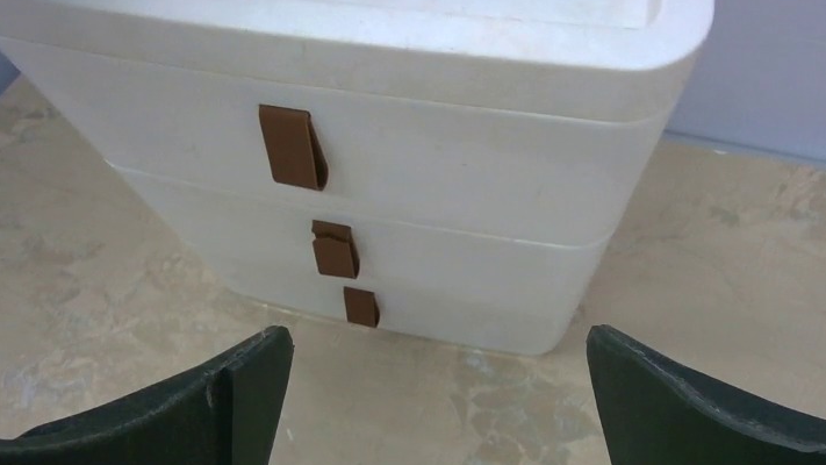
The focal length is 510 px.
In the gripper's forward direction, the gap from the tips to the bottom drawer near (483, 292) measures 9 cm.
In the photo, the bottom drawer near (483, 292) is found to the right of the gripper.
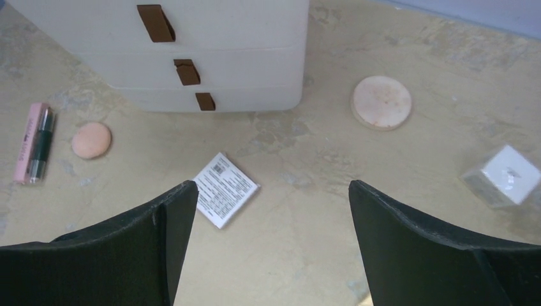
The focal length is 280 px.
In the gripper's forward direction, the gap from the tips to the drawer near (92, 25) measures 17 cm.
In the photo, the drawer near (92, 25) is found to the left of the gripper.
